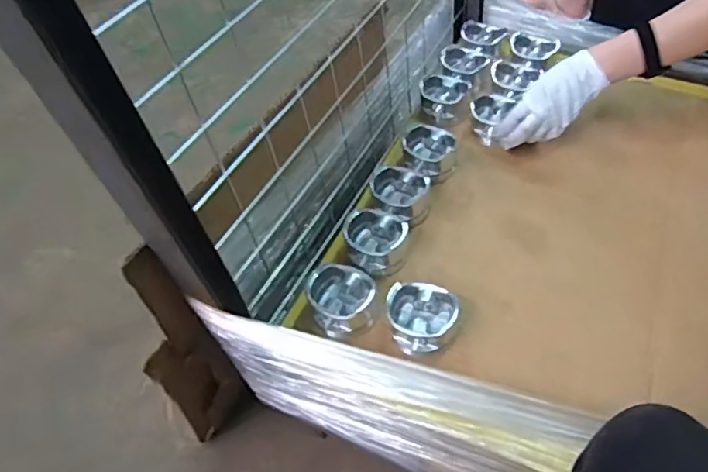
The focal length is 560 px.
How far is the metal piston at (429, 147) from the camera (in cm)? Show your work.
Edge pixels: (402, 146), (457, 146)
True span ≈ 7.7 cm
Span in pixels = 457 - 402 = 55 px
Distance = focal length * true span / span in pixels = 560 * 7.7 / 55 = 78.4 cm
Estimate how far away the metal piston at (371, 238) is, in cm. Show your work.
Edge pixels: (342, 231), (410, 231)
True span ≈ 8.4 cm
Span in pixels = 410 - 342 = 68 px
Distance = focal length * true span / span in pixels = 560 * 8.4 / 68 = 69.2 cm
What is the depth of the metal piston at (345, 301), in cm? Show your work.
Edge pixels: (340, 264), (340, 339)
True span ≈ 8.6 cm
Span in pixels = 339 - 264 = 75 px
Distance = focal length * true span / span in pixels = 560 * 8.6 / 75 = 64.2 cm
